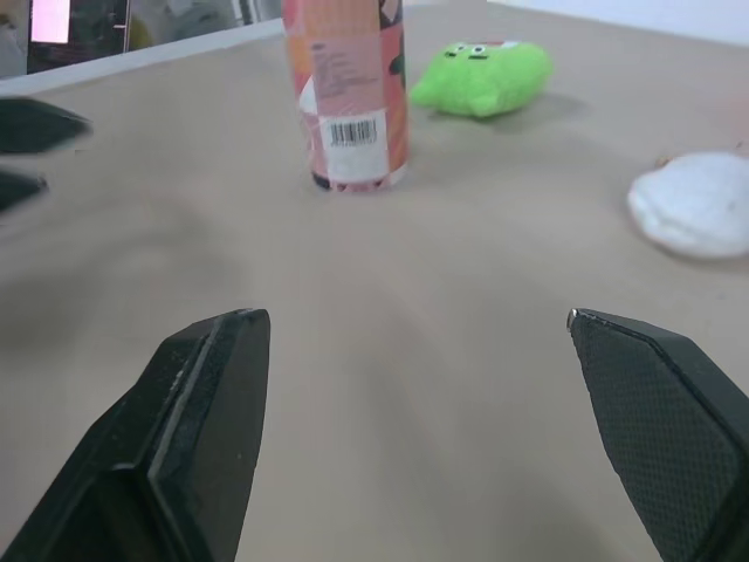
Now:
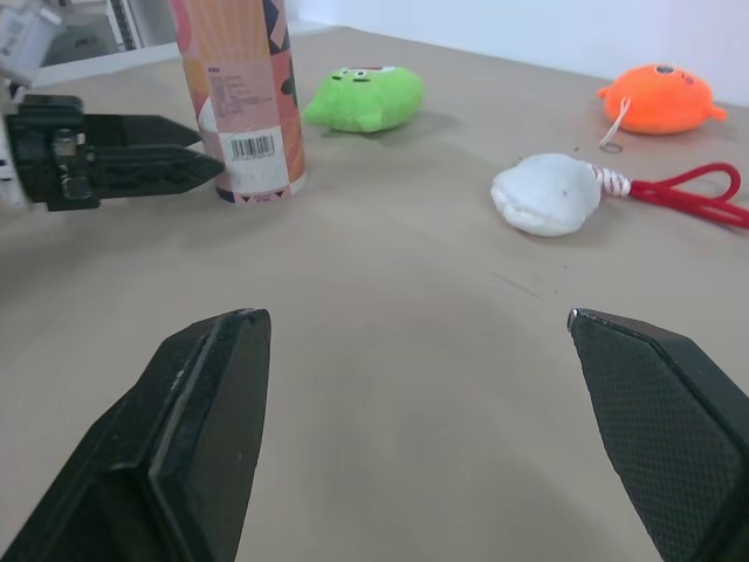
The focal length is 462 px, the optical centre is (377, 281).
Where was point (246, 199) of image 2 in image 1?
[342, 188]
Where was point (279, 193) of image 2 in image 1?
[377, 183]
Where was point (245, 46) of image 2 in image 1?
[353, 20]
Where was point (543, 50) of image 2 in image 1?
[703, 18]
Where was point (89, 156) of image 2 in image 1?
moved
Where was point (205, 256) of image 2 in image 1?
[295, 250]
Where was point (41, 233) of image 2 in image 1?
[144, 212]
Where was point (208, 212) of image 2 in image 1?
[303, 200]
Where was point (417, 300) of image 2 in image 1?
[527, 326]
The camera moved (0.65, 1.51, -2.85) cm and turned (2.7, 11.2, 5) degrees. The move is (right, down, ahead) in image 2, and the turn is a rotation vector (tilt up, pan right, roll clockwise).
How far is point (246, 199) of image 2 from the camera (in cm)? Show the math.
In image 1: (342, 188)
Lens distortion: small
With the camera's turn undone = (342, 188) rotated by (-2.7, -11.2, -5) degrees = (242, 215)
Shift in y = 215 - 199 = 16 px
Pixels from centre = 215 - 281 = -66 px
Depth = (focal length × move down - pixels from centre × move ahead) / shift = (462 × 1.51 - (-66) × (-2.85)) / 16 = (697.62 - 188.1) / 16 = 509.52 / 16 = 31.8 cm
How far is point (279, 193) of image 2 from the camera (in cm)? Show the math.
In image 1: (377, 183)
Lens distortion: small
With the camera's turn undone = (377, 183) rotated by (-2.7, -11.2, -5) degrees = (278, 208)
Shift in y = 208 - 193 = 15 px
Pixels from centre = 208 - 281 = -73 px
Depth = (focal length × move down - pixels from centre × move ahead) / shift = (462 × 1.51 - (-73) × (-2.85)) / 15 = (697.62 - 208.05) / 15 = 489.57 / 15 = 32.6 cm
